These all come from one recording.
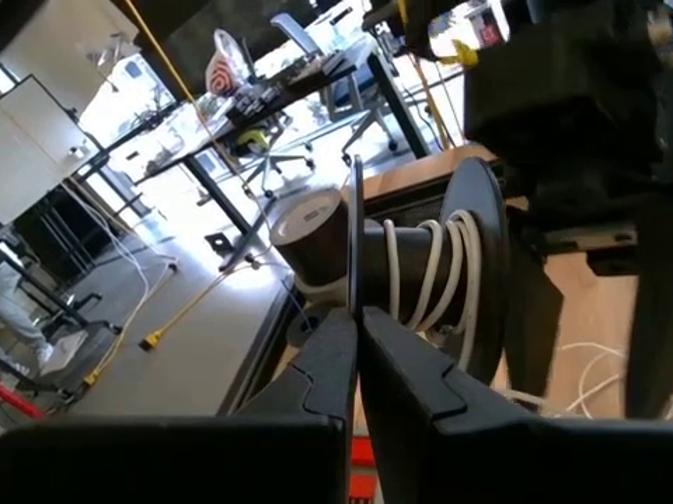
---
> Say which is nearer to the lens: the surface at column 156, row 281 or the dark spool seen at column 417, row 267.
dark spool seen at column 417, row 267
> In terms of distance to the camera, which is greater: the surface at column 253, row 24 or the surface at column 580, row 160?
surface at column 253, row 24
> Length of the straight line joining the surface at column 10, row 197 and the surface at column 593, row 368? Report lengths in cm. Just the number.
431
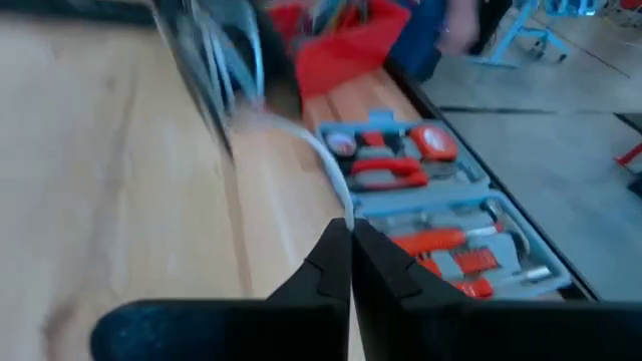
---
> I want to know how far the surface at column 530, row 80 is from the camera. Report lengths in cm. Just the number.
283
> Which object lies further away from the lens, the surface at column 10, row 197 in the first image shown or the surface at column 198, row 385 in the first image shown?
surface at column 10, row 197 in the first image shown
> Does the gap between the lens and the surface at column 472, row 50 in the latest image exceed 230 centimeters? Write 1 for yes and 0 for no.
1
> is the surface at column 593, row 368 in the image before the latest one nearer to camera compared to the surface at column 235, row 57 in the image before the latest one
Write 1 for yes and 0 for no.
1
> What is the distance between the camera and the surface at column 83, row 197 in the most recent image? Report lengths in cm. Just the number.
28
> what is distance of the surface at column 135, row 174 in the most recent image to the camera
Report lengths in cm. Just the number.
31
